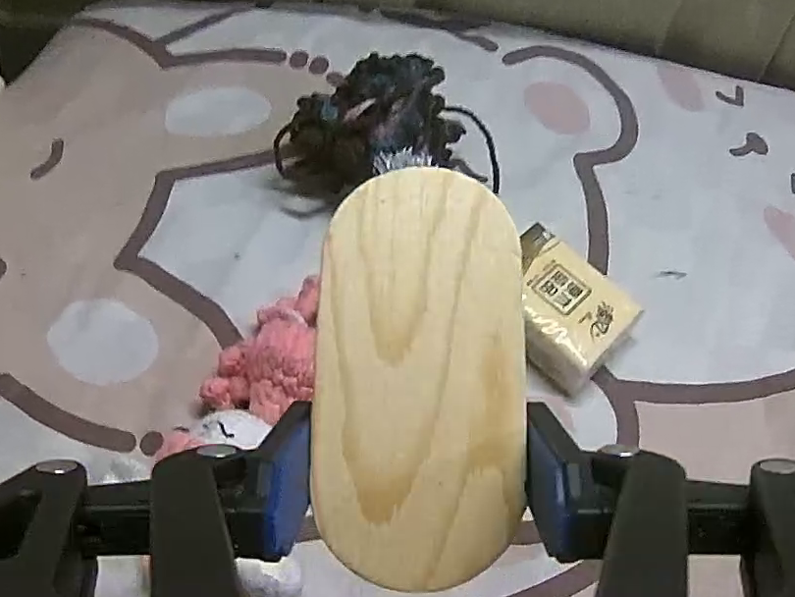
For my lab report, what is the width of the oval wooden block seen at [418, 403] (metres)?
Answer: 0.035 m.
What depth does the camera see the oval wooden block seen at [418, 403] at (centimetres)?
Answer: 11.6 cm.
